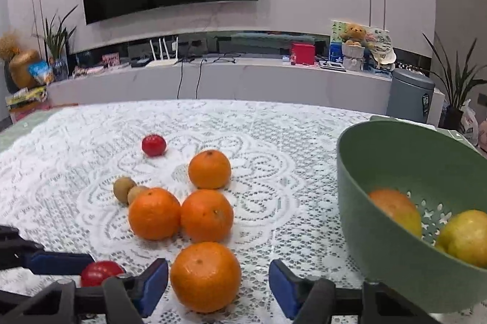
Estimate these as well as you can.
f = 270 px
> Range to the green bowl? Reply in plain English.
22.0 centimeters.
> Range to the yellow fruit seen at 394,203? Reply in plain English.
16.7 centimeters.
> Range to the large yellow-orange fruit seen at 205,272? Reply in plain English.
16.1 centimeters.
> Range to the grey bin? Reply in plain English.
102.0 centimeters.
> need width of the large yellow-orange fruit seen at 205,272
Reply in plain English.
I'd estimate 4.5 centimeters.
